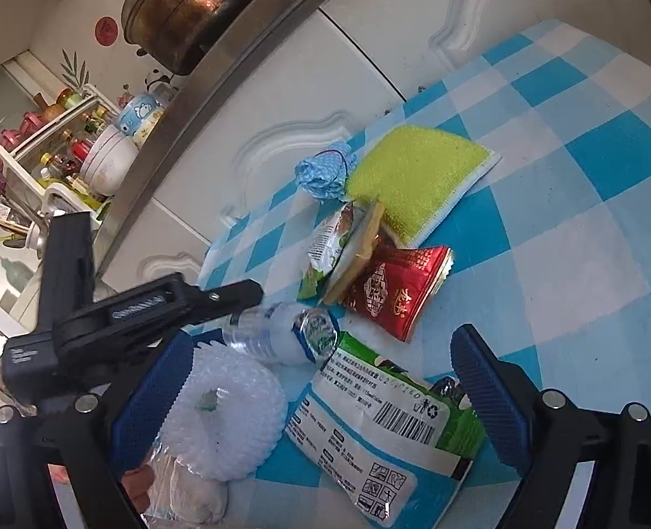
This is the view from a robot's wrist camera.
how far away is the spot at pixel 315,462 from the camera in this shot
~16.3 cm

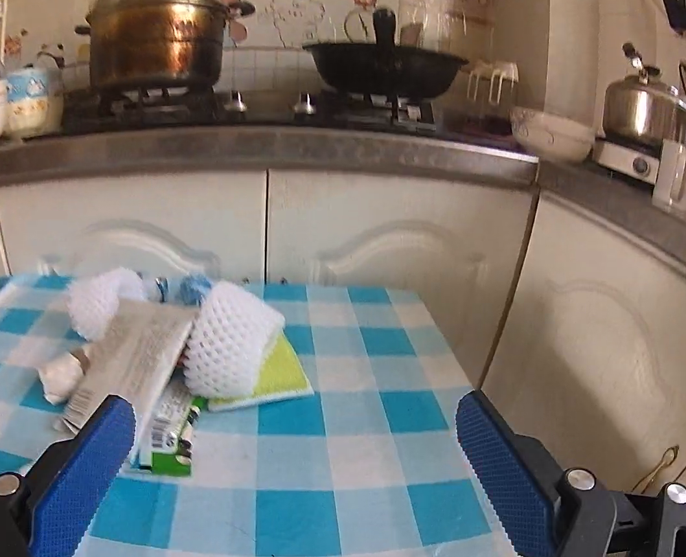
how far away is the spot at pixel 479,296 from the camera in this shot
~64.2 cm

